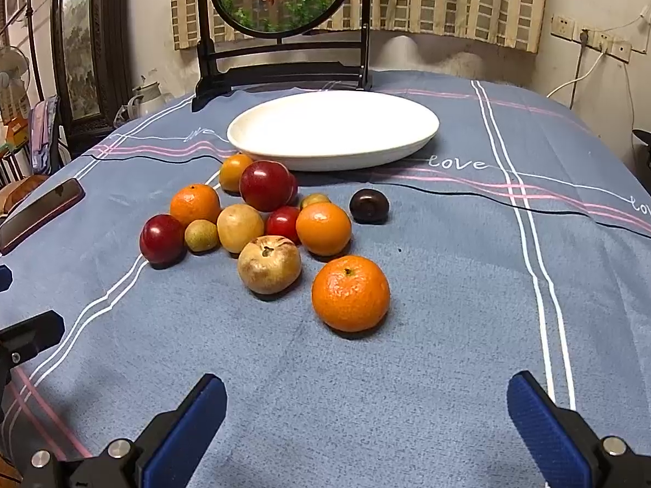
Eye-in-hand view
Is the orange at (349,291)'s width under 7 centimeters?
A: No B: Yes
B
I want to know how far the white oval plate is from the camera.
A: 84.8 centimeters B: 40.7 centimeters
B
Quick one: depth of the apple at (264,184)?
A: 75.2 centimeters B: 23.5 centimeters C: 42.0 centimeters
B
